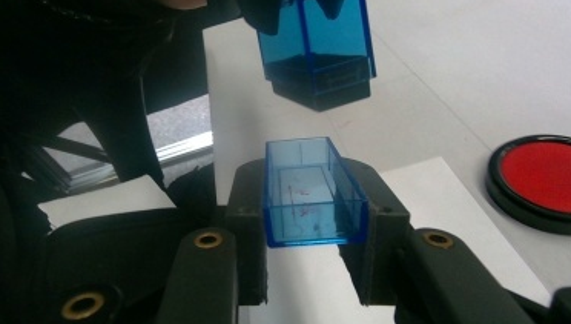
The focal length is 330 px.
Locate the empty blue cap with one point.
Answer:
(312, 192)

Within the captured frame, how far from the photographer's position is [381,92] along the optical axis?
12.02 inches

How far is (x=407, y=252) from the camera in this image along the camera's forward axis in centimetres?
7.3

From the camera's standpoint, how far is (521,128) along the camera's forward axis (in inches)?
9.64

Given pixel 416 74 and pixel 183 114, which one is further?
pixel 183 114

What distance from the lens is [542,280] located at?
0.173m

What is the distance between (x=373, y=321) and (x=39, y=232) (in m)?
0.233

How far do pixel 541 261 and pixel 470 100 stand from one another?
0.141 m

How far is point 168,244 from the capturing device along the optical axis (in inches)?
10.11

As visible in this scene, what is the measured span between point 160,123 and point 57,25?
4.197 ft

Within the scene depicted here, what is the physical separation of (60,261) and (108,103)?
23.3 cm

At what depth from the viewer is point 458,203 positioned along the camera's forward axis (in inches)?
8.37

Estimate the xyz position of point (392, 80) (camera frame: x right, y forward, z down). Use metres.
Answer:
(0.099, 0.315, -0.076)

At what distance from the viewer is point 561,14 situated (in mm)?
330

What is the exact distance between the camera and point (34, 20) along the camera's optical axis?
266 millimetres

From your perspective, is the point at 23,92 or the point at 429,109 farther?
the point at 23,92

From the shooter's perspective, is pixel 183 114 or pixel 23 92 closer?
pixel 23 92

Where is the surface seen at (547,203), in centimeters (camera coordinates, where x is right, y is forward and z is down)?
(14.4, 18.8, 2.3)
